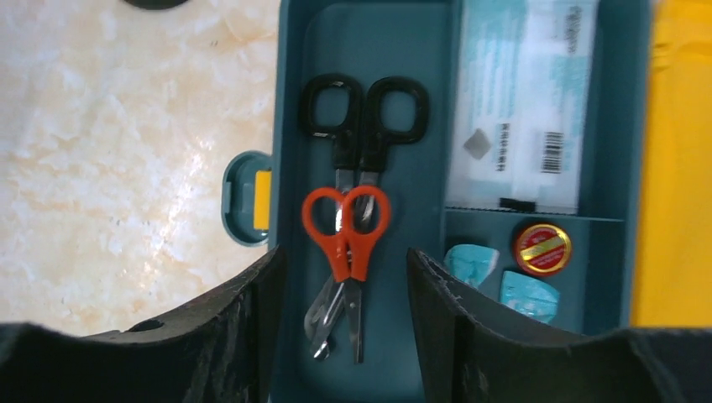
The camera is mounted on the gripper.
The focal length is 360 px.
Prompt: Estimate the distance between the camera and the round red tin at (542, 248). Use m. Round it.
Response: 0.17 metres.

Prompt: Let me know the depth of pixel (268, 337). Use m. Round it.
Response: 0.11 metres.

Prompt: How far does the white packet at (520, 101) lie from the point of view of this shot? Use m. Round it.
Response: 0.17 metres.

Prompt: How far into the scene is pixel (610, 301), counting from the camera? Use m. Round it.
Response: 0.16 metres.

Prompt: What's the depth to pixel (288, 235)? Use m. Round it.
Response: 0.18 metres.

